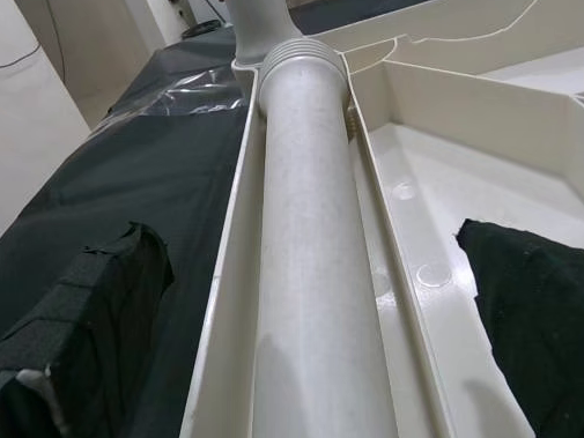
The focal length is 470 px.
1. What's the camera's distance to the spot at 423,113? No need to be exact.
Maybe 24cm.
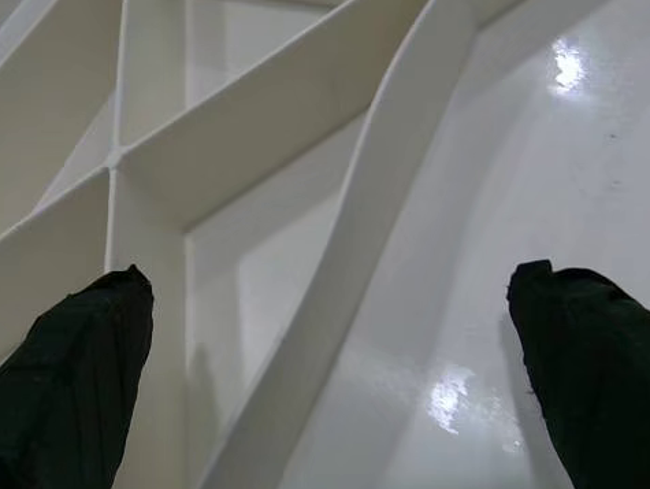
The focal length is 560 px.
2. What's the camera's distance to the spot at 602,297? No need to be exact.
Maybe 8cm.
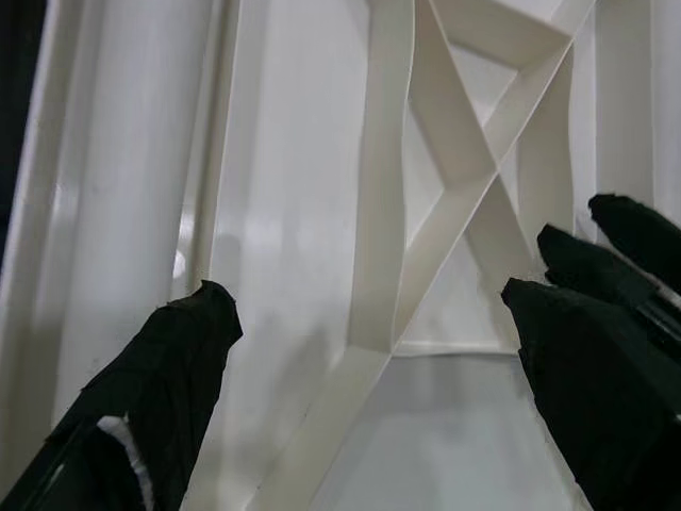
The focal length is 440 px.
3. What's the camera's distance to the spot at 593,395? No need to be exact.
Maybe 7cm.
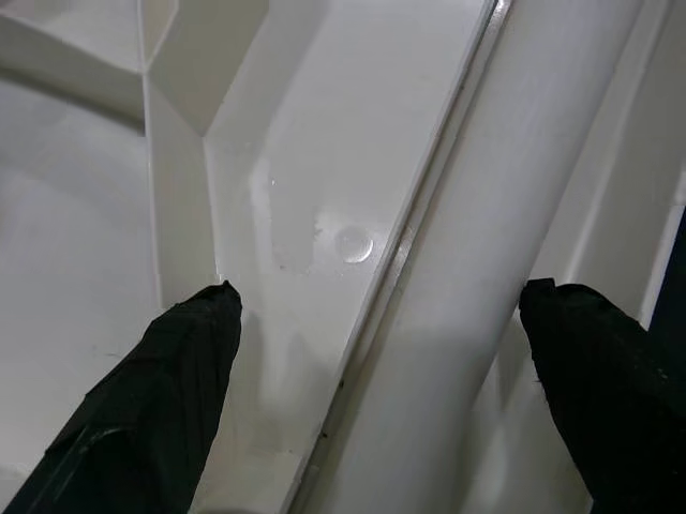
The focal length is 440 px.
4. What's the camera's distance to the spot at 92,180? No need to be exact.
Maybe 13cm.
